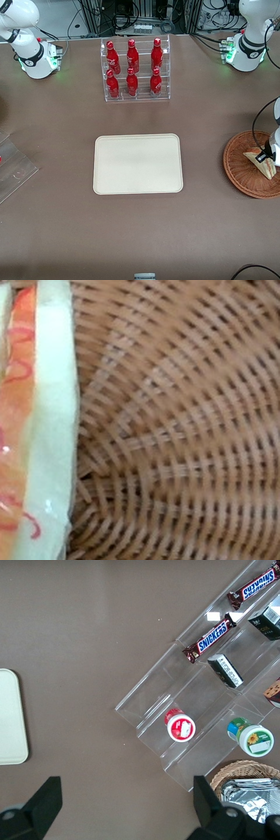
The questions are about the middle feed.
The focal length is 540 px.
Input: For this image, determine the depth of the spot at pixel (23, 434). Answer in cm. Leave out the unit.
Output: 14.7
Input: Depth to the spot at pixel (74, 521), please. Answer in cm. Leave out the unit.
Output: 21.8
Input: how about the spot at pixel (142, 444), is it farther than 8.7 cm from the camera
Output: yes
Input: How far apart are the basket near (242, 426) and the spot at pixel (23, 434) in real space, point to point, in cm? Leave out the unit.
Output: 10.0
